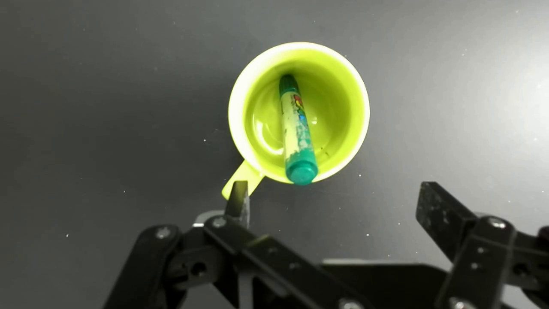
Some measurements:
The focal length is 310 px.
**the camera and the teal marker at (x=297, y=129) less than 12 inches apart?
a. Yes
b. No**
a

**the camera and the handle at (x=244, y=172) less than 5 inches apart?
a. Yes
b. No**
b

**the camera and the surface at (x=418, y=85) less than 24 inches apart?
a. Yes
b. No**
a

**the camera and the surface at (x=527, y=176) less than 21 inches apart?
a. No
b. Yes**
b

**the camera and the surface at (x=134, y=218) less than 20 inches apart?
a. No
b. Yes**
b

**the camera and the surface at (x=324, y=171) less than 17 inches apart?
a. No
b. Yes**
b

